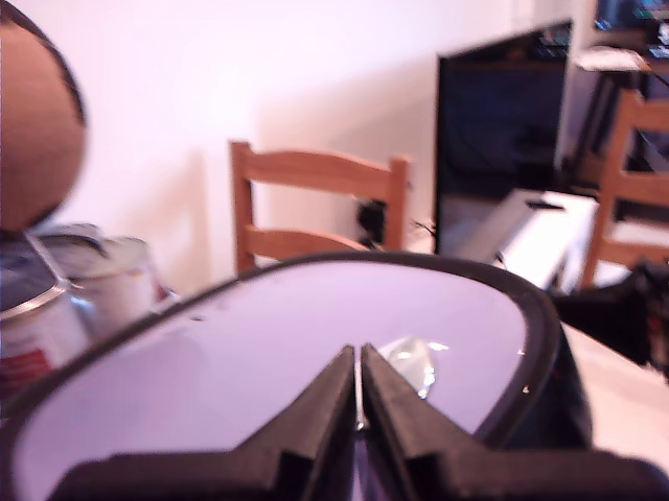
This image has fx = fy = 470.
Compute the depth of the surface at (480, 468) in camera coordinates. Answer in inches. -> Looks like 2.1in.
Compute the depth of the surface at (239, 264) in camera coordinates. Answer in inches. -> Looks like 33.6in.
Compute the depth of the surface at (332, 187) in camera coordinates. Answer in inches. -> Looks like 28.4in.
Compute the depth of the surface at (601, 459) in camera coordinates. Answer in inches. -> Looks like 2.2in.
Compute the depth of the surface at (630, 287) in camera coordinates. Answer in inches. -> Looks like 13.8in.
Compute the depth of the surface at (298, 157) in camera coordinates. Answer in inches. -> Looks like 28.8in.
